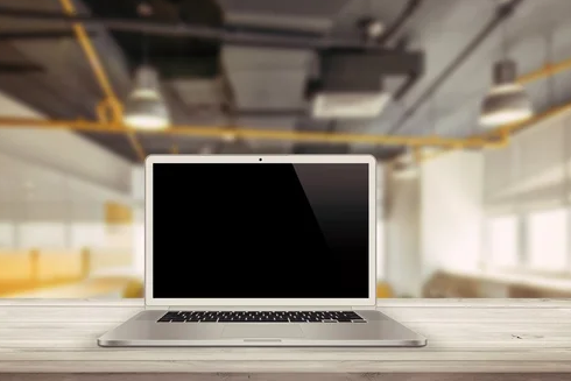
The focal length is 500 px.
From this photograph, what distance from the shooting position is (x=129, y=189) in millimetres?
7183

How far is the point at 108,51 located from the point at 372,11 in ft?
7.21

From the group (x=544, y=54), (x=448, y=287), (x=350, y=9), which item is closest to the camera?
(x=350, y=9)

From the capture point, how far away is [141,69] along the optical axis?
11.6 feet

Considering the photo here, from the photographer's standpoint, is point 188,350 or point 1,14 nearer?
point 188,350

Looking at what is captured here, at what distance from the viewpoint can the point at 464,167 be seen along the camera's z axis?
8394 millimetres

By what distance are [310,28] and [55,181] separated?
4298 millimetres

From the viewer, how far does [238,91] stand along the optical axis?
3.82 m

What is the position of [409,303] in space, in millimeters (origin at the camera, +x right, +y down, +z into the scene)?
(294, 268, 1205)

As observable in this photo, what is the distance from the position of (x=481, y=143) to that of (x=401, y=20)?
138 inches

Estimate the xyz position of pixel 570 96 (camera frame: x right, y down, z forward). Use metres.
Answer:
(3.10, -1.03, 5.58)

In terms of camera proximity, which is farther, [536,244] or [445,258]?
[445,258]

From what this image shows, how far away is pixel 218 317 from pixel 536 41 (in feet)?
13.2

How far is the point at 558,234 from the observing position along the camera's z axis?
580 centimetres

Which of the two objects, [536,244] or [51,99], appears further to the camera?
[536,244]

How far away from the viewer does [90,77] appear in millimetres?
4664

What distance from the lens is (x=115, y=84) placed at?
4807 mm

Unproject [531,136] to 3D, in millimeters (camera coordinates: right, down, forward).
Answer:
(3064, -669, 6367)

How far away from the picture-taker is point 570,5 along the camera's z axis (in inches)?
136

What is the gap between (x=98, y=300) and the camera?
1211mm

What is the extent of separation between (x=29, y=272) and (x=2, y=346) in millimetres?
4986

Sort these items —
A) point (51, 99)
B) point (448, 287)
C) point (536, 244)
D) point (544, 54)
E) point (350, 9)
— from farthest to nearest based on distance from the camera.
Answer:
point (448, 287) > point (536, 244) > point (51, 99) > point (544, 54) > point (350, 9)

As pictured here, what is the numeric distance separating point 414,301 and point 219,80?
3.51 meters
